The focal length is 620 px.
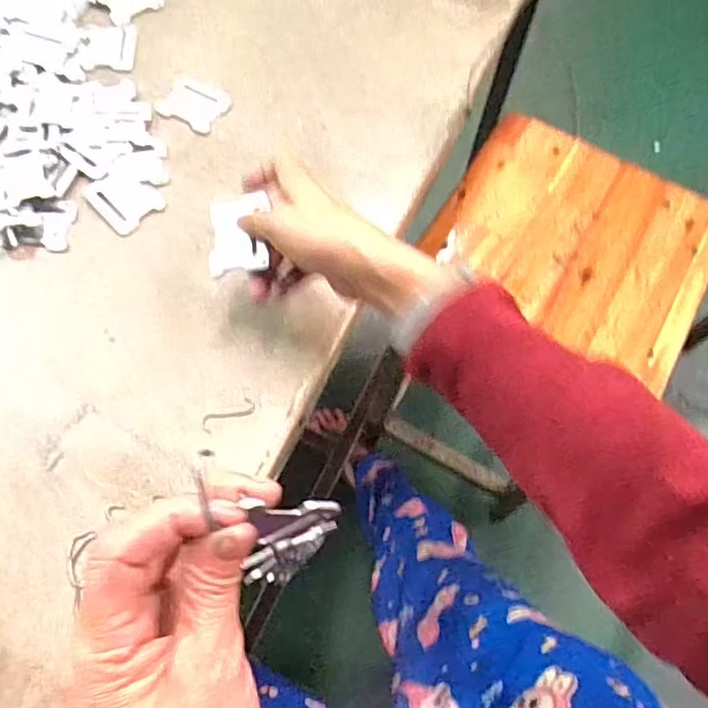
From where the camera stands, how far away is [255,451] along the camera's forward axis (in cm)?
41.9

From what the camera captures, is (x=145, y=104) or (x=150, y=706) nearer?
(x=150, y=706)

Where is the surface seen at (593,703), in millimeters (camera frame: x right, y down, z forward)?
(167, 243, 429)

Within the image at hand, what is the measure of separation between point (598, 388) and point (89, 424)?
0.330 metres

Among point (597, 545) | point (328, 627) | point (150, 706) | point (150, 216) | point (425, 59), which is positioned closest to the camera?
point (150, 706)

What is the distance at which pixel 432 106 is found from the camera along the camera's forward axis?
53.3cm

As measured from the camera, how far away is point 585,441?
0.951 feet

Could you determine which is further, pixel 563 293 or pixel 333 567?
pixel 333 567

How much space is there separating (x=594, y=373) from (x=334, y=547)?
2.809 feet

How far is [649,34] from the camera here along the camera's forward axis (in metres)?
1.533

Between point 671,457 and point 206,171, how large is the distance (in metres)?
0.402

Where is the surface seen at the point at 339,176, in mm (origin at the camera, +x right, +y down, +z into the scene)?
(-12, -146, 507)

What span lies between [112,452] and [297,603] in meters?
0.705

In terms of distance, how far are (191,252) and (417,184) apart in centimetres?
19.1

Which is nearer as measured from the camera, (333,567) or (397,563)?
(397,563)

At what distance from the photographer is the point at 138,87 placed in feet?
1.759

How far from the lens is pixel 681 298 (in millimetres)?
641

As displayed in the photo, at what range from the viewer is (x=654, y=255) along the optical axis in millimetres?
666

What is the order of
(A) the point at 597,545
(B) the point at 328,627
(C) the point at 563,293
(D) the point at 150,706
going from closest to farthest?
(D) the point at 150,706
(A) the point at 597,545
(C) the point at 563,293
(B) the point at 328,627

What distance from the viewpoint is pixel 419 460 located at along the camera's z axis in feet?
3.522

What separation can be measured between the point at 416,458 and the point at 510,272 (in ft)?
1.625

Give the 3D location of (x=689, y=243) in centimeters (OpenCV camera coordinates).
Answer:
(36.9, -12.2, 67.6)

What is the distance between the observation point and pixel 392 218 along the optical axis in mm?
494
